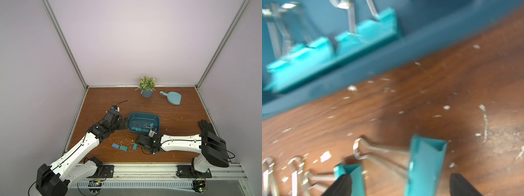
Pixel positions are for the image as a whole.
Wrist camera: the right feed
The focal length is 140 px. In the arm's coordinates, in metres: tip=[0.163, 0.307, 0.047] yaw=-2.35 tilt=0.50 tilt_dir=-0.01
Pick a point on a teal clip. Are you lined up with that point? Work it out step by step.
Teal clip: pixel (425, 176)
Where the gripper would land: (408, 164)
Error right in the image ≈ 0.016 m
Error up in the image ≈ -0.002 m
Image right, in the arm's axes = (cos(yaw), sin(yaw)) = (cos(-2.35), sin(-2.35)) = (-0.703, -0.711)
Image up, in the arm's axes = (-sin(yaw), cos(yaw)) = (0.711, -0.703)
Move = error right × image right + error up × image up = 0.016 × (-0.703, -0.711) + (-0.002) × (0.711, -0.703) = (-0.013, -0.010) m
New position = tip + move = (0.163, 0.307) + (-0.013, -0.010) = (0.150, 0.297) m
Distance to move = √((-0.013)² + (-0.010)²) = 0.016 m
Lined up (within 0.02 m)? 0.016 < 0.02, so yes
